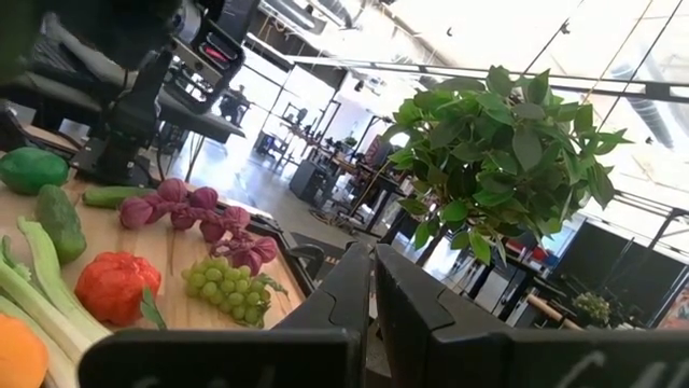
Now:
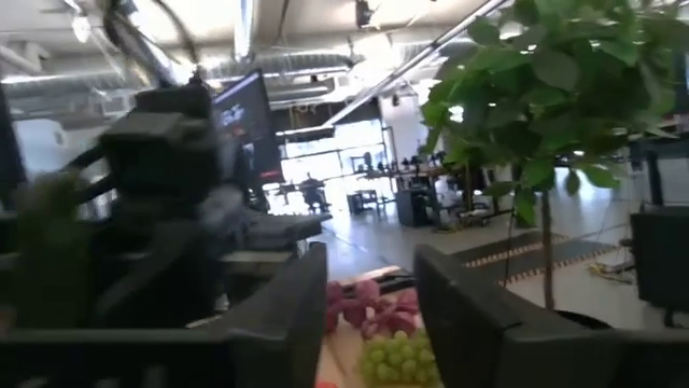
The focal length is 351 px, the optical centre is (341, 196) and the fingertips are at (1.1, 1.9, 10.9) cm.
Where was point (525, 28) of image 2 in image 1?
[527, 102]
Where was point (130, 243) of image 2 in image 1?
out of view
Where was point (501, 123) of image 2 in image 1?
[462, 157]
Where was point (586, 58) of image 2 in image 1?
[548, 157]
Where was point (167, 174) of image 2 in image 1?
out of view
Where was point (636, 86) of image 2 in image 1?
[556, 202]
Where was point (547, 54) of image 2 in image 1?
[528, 133]
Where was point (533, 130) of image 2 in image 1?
[477, 180]
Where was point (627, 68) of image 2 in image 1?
[564, 185]
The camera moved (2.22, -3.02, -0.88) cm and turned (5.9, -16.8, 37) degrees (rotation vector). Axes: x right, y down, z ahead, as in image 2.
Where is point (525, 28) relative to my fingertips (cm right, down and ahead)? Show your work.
In image 1: (527, 102)
Lens distortion: small
With the camera's turn undone = (527, 102) rotated by (-5.9, 16.8, -37) degrees = (560, -16)
Shift in y = -16 - 28 = -44 px
Pixels from centre = -16 - 196 = -212 px
Depth = (focal length * move down - pixels from centre * move ahead) / shift = (351 * (-3.02) - (-212) * (-0.88)) / (-44) = (-1060.02 - 186.56) / (-44) = -1246.58 / (-44) = 28.3 cm
Right of the camera ~ 15.0 cm
Down from the camera ~ -13.7 cm
Offset = (right, down, depth) - fingertips = (15.0, -13.7, 28.3) - (1.1, 1.9, 10.9) = (13.9, -15.6, 17.4) cm
Would closing now pinch that exact spot? no
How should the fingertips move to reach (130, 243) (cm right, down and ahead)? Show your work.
In image 1: out of view, so can't triangulate
Depth ~ 20.4 cm
Right of the camera = (x - centre x) * depth / focal length = (130 - 341) * 20.4 / 351 = -12.3 cm
Down from the camera = (y - centre y) * depth / focal length = (243 - 196) * 20.4 / 351 = 2.7 cm
Offset = (right, down, depth) - fingertips = (-12.3, 2.7, 20.4) - (1.1, 1.9, 10.9) = (-13.4, 0.8, 9.5) cm
Would closing now pinch that exact spot? no
